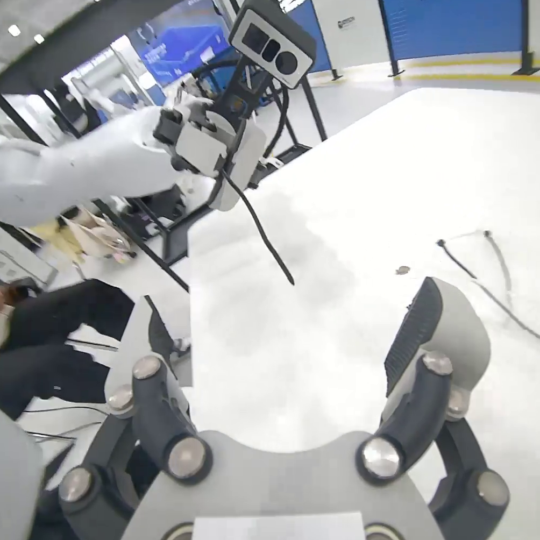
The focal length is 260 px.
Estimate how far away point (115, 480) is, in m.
0.066
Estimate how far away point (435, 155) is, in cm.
35.1
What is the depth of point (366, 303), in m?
0.242
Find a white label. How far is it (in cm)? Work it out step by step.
Pixel: (316, 532)
Endpoints: (193, 532), (364, 532)
Apparent size = 364 − 193 = 171 px
Physical size ≈ 3.2 cm
Distance from the camera = focal length × physical size / apparent size = 260 × 3.2 / 171 = 4.9 cm
